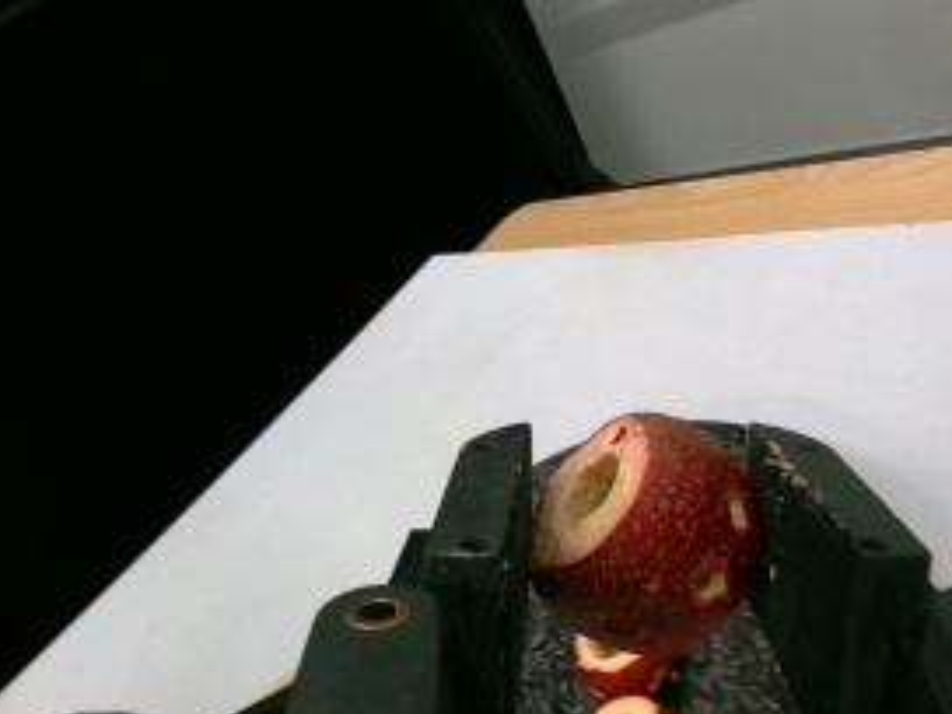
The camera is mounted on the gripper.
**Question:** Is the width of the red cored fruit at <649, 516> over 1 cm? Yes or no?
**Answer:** yes

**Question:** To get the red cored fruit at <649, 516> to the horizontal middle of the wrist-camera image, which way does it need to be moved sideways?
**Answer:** left

